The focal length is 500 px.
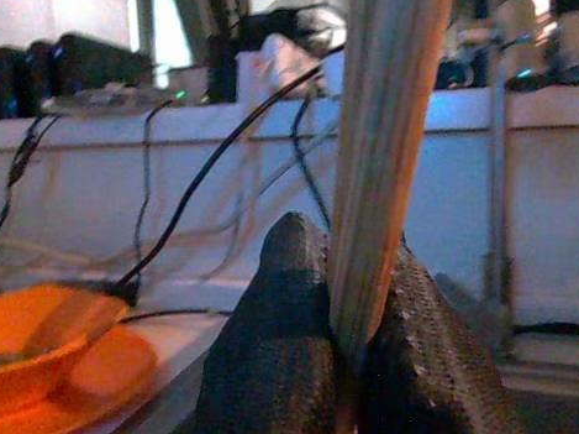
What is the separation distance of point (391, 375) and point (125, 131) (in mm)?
531

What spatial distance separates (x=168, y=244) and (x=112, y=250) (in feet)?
0.256

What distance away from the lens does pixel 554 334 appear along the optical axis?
440mm

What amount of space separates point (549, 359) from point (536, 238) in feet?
0.339

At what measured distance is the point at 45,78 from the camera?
65.3 cm

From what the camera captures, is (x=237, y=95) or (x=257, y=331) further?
(x=237, y=95)

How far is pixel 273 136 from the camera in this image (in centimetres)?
48.6

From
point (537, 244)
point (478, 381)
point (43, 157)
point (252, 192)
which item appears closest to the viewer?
point (478, 381)

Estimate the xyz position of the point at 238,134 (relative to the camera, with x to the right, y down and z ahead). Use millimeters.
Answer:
(-48, -78, 467)

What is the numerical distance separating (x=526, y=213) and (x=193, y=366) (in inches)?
12.68

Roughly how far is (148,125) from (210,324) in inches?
8.71

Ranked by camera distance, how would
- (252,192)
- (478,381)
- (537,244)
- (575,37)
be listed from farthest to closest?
(252,192) > (537,244) > (575,37) > (478,381)

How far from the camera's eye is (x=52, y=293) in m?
0.476

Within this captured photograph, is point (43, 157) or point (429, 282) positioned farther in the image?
point (43, 157)

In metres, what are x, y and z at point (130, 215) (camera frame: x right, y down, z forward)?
(-0.181, -0.002, 0.567)

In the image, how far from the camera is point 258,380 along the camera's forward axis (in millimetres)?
57

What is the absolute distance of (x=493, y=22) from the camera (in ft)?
0.745

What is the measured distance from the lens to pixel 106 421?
360mm

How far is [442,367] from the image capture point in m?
0.058

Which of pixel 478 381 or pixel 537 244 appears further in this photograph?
pixel 537 244

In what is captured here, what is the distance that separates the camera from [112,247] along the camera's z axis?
0.582 metres

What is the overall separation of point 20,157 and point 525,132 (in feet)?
1.816

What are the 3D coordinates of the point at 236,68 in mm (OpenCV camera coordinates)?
(-60, -169, 559)
